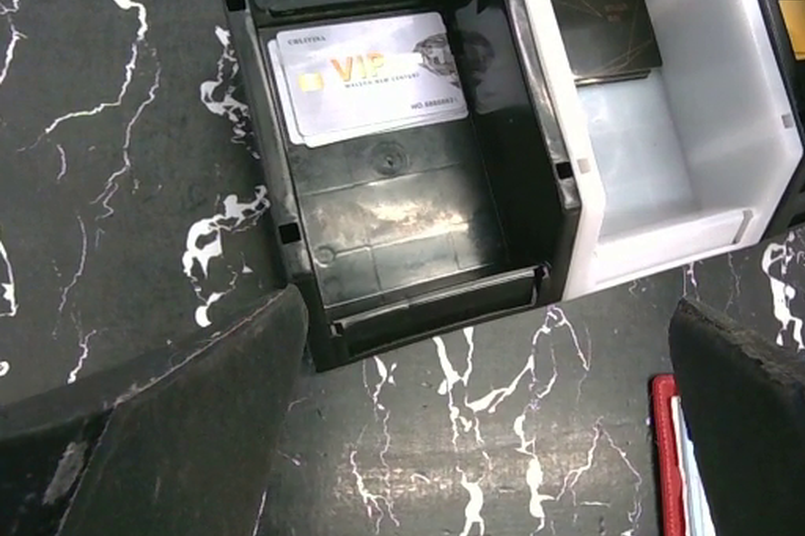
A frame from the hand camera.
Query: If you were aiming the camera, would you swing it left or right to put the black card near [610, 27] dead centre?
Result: right
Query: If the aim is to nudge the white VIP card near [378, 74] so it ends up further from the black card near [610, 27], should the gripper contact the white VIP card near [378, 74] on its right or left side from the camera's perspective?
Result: right
